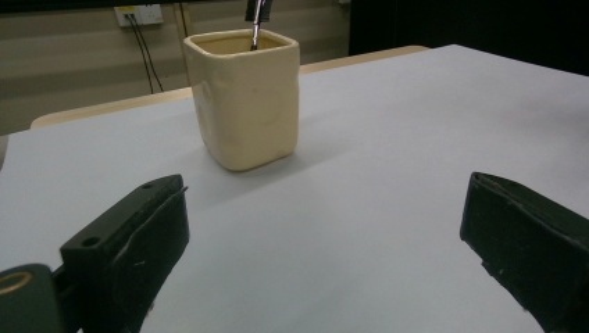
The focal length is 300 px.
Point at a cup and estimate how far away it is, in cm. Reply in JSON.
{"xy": [242, 97], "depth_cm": 23.8}
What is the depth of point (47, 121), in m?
0.43
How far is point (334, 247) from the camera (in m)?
0.22
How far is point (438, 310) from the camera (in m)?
0.18
